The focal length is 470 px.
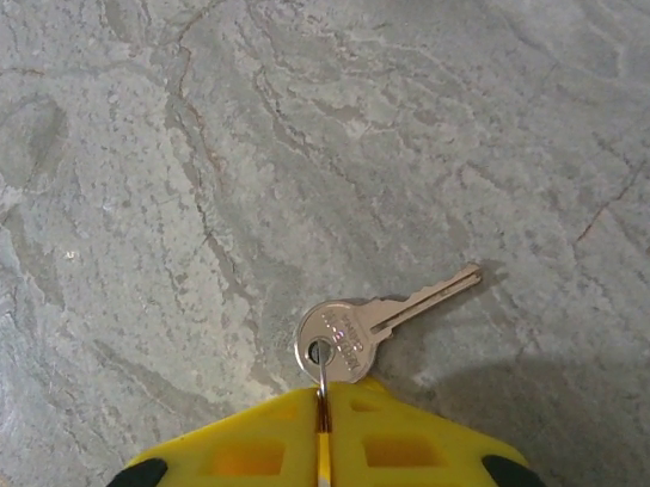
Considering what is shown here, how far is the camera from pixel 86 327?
12.0cm

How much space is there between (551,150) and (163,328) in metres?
0.097

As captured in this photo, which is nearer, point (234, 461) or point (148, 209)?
point (234, 461)

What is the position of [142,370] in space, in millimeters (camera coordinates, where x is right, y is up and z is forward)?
(-45, -31, 114)

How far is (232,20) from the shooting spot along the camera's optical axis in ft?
0.408

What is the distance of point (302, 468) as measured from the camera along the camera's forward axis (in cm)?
6.3

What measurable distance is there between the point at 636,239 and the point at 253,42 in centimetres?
9.9

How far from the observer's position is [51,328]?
123 mm

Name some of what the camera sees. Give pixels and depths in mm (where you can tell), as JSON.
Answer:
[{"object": "silver key", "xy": [349, 334], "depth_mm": 99}, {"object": "thin wire ring", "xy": [323, 380]}]

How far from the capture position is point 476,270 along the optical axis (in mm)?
96

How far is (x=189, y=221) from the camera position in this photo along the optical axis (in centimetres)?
11.7

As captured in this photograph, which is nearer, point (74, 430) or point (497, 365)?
point (497, 365)

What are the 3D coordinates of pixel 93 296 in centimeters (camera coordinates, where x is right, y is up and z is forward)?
(-6.1, -1.4, 12.1)

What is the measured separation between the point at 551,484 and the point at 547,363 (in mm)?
21

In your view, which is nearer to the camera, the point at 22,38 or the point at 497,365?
the point at 497,365

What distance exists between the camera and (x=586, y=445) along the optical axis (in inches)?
3.36

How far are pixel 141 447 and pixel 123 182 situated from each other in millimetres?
68

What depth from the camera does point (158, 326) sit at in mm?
114
